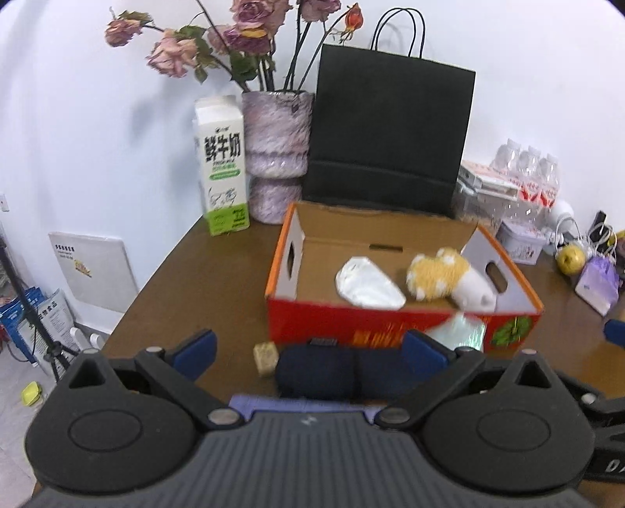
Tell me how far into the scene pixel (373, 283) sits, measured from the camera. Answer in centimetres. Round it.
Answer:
38cm
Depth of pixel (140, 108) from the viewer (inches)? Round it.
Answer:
21in
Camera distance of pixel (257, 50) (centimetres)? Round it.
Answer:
32cm
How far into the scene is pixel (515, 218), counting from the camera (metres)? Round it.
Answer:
0.52m
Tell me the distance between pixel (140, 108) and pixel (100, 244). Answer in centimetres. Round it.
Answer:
46cm
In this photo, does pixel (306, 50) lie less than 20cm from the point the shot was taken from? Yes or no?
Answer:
no
